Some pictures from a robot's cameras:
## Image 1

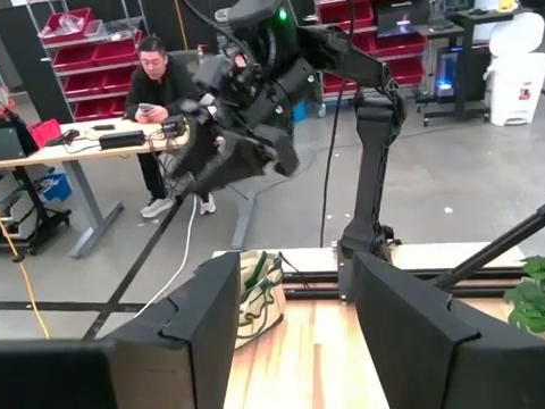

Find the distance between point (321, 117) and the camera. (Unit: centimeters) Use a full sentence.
As far as I can tell, point (321, 117) is 462 centimeters from the camera.
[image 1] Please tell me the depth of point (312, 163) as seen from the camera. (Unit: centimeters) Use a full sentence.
Measured from the camera, point (312, 163) is 350 centimeters away.
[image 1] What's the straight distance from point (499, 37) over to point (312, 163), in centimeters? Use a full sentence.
The estimated distance from point (312, 163) to point (499, 37) is 202 centimeters.
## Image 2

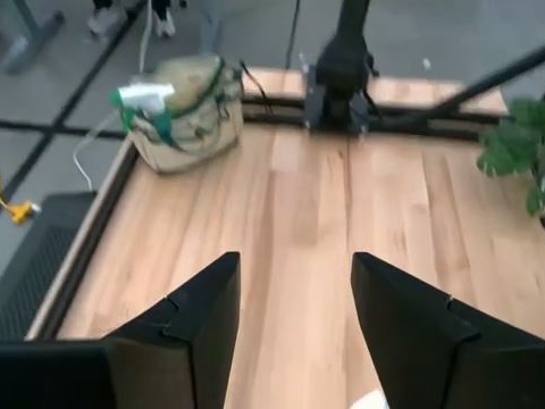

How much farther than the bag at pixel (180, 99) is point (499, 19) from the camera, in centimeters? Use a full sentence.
The depth gap between the bag at pixel (180, 99) and the farther point (499, 19) is 218 centimeters.
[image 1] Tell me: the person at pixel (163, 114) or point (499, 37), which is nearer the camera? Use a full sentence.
Comparing the person at pixel (163, 114) and point (499, 37), the smaller distance from the camera belongs to the person at pixel (163, 114).
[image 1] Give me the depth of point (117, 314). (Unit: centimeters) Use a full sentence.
Seen from the camera, point (117, 314) lies at a depth of 205 centimeters.
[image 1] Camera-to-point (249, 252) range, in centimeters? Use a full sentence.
The picture puts point (249, 252) at a depth of 78 centimeters.
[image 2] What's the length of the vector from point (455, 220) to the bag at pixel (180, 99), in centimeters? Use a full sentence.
Point (455, 220) and the bag at pixel (180, 99) are 49 centimeters apart.
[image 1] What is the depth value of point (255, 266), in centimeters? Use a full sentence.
Point (255, 266) sits 75 centimeters from the camera.
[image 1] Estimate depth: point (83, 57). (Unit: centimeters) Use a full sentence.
In camera coordinates, point (83, 57) has a depth of 465 centimeters.
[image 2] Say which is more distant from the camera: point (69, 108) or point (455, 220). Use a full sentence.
Between point (69, 108) and point (455, 220), the object deeper in the scene is point (69, 108).
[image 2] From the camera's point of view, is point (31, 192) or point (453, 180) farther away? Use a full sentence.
When point (453, 180) and point (31, 192) are compared by camera distance, the farther is point (31, 192).
